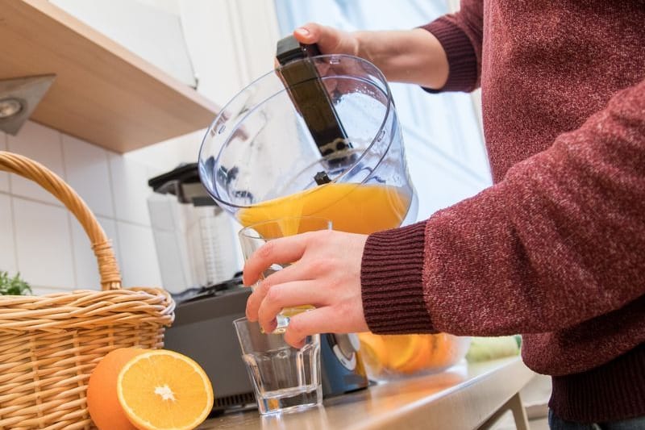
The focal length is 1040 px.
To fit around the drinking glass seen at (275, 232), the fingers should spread 7.7 centimetres.
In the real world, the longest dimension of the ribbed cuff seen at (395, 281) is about 7.7 centimetres.
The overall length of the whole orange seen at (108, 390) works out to 7.2 centimetres.
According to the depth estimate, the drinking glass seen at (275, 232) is 89.9 centimetres from the camera.
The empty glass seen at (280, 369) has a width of 8.4 centimetres.
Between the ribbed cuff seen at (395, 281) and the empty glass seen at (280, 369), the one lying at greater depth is the empty glass.
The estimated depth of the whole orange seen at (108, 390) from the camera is 91.9 centimetres.
